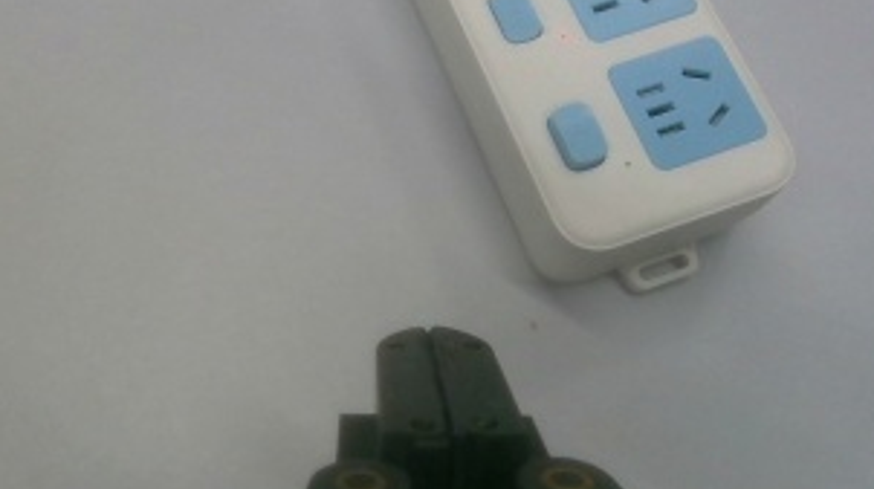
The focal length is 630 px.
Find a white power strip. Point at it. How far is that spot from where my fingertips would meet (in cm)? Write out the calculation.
Where the fingertips would meet: at (422, 372), depth ≈ 11.2 cm
White power strip: at (606, 120), depth ≈ 17.0 cm
Forward = object depth - fingertip depth = 17.0 - 11.2 = 5.8 cm
Right of the fingertips ≈ 5.4 cm
Down from the fingertips ≈ -6.5 cm
Total distance = √(forward² + right² + down²) = √(5.8² + 5.4² + (-6.5)²) = 10.2 cm
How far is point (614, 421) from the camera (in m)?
0.180
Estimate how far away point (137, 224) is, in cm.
19.6
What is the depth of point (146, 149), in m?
0.202
